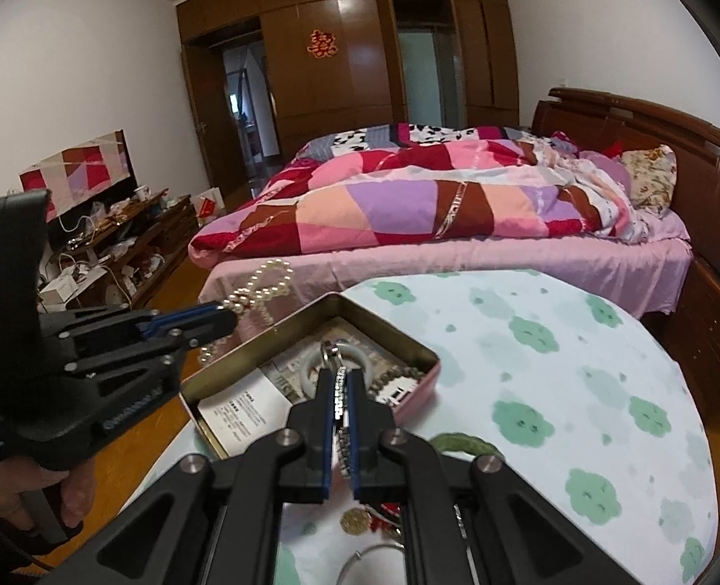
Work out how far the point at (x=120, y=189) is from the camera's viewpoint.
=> 153 cm
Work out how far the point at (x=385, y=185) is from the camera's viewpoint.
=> 86 cm
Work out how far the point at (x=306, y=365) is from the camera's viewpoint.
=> 30 cm
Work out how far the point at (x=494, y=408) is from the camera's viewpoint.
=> 26 cm
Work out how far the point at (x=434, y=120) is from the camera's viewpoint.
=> 343 cm
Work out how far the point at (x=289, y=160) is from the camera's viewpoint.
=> 310 cm
